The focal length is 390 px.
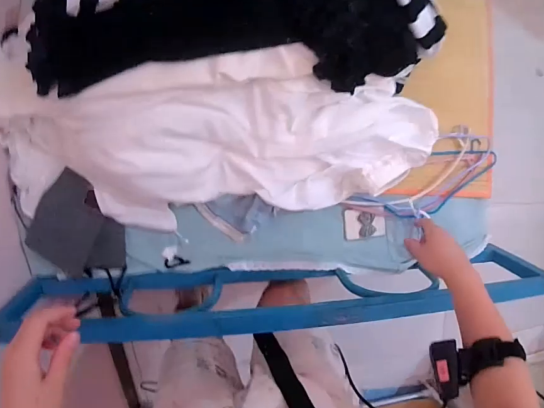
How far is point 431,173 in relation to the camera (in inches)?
31.88

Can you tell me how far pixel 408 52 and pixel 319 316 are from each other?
47.7 centimetres

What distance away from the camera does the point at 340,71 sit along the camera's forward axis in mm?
599

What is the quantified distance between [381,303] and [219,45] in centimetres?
49.7

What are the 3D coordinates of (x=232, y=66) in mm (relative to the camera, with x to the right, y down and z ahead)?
(-66, -213, 574)

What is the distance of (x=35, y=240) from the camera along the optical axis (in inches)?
29.21

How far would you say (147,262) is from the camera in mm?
756

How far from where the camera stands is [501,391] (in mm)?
307

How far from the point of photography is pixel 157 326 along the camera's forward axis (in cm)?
56.1

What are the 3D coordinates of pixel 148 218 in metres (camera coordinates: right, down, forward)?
(-0.239, 0.022, 0.722)

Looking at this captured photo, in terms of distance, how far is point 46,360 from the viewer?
10.54 inches

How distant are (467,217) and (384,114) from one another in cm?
31.7

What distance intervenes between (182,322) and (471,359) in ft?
1.367

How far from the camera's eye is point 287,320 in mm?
591

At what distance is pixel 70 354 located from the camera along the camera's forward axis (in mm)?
282

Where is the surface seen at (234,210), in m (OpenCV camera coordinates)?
(-0.071, 0.012, 0.738)
